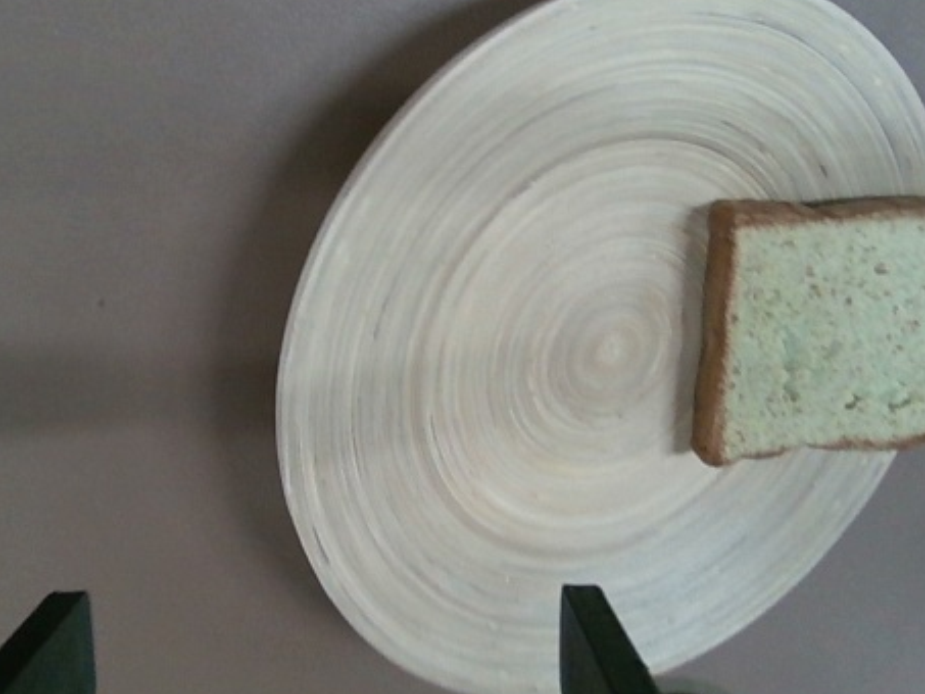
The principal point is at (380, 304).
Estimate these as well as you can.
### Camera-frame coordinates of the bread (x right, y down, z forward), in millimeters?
(196, 10, 325)

